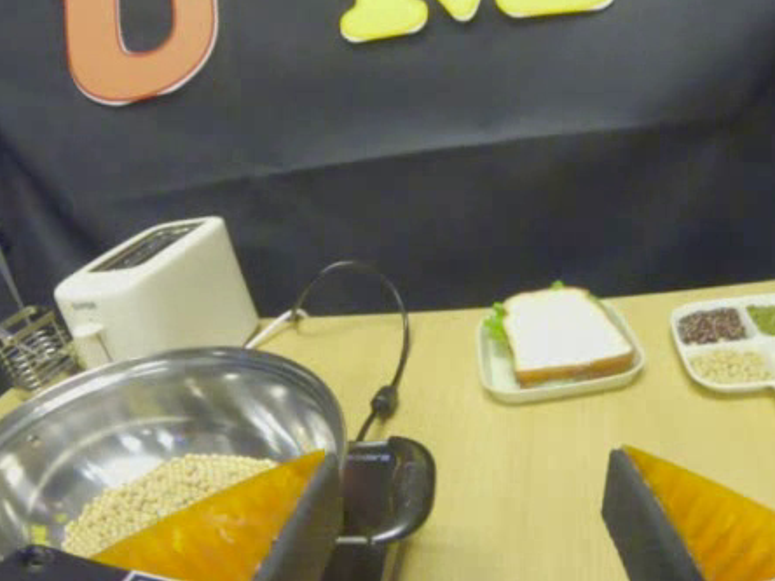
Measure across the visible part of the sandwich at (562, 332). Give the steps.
True size ≈ 11.1 cm
Endpoints: (500, 341), (616, 325)
Size in pixels = sqrt((616 - 500)^2 + (341 - 325)^2) = 117 px
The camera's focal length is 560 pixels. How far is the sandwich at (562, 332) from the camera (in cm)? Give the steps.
Depth = focal length * true size / size in pixels = 560 * 11.1 / 117 = 53.1 cm
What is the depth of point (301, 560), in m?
0.099
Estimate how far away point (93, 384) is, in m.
0.322
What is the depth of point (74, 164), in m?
0.693
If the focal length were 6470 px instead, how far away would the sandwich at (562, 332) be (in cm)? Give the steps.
Depth = focal length * true size / size in pixels = 6470 * 11.1 / 117 = 613.8 cm
